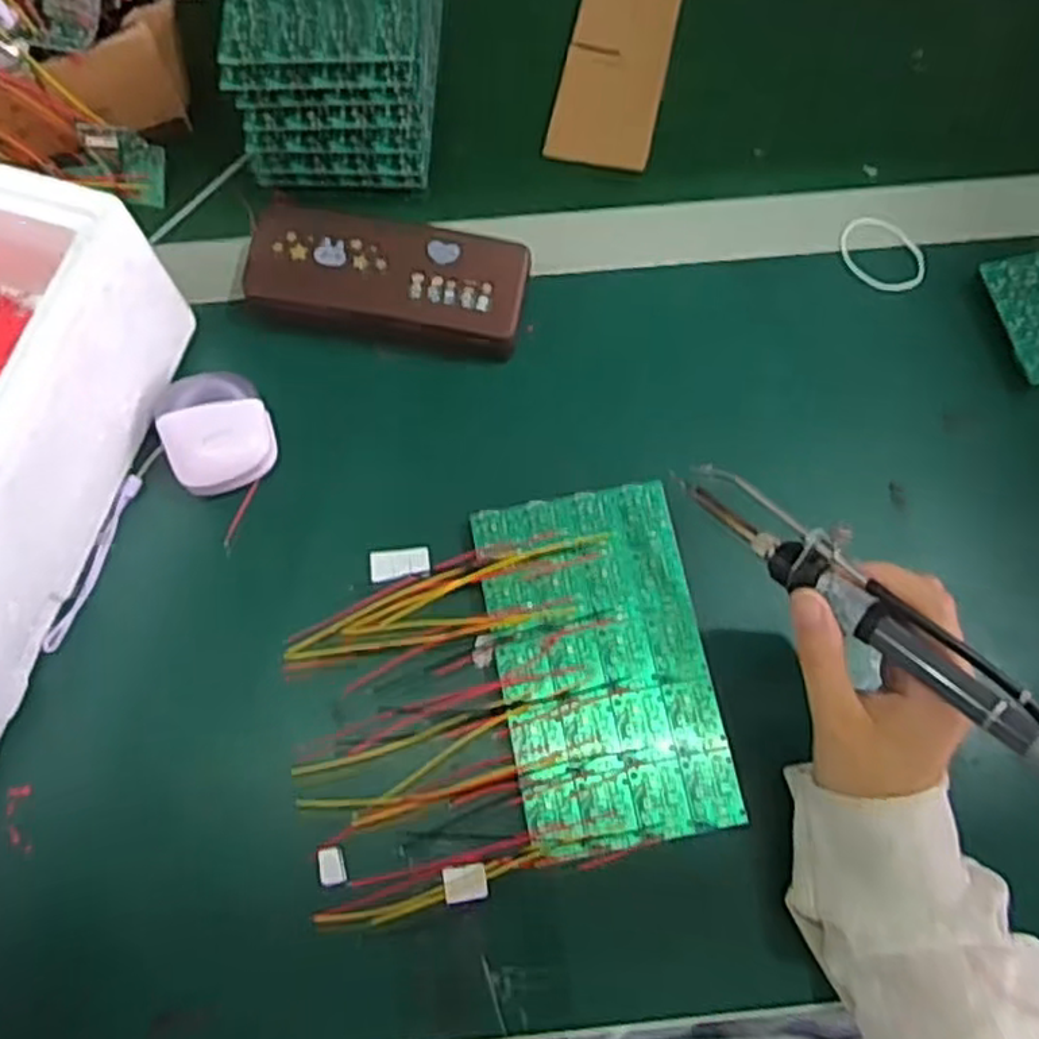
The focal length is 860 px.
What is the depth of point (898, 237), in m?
0.516
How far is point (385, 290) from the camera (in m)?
0.473
